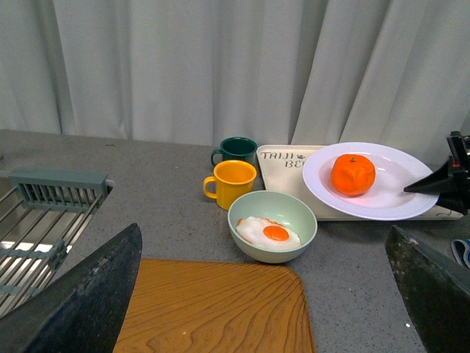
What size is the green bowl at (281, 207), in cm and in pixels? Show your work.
True span ≈ 13.3 cm
Opposite edges: (230, 226), (316, 226)
Apparent span = 316 - 230 = 86 px
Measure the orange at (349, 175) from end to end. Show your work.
True span ≈ 7.4 cm
Opposite edges: (330, 175), (374, 175)
Apparent span = 374 - 330 = 44 px
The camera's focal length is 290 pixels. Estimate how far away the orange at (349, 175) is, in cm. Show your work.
Depth = focal length * true span / apparent span = 290 * 7.4 / 44 = 48.8 cm
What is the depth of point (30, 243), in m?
0.53
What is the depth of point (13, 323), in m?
0.06
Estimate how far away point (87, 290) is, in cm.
6.9
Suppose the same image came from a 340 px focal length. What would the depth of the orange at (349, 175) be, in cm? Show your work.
Depth = focal length * true span / apparent span = 340 * 7.4 / 44 = 57.2 cm
